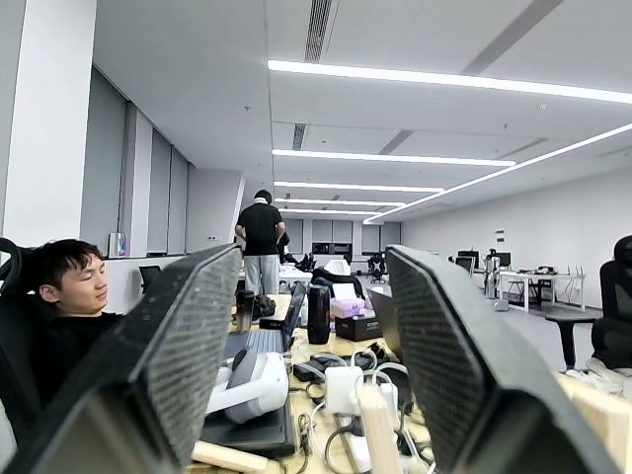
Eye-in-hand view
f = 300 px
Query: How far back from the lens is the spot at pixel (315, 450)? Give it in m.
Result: Close to 0.524 meters.
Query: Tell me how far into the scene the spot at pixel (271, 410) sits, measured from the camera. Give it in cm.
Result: Around 56.5 centimeters.
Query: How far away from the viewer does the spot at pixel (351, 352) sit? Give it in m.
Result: Roughly 1.067 meters.
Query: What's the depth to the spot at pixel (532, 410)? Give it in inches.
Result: It's about 2.0 inches away.
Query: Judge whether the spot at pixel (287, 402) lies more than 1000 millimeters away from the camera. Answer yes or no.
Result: No.
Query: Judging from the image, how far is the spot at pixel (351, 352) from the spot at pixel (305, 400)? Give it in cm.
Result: Roughly 40.2 centimeters.
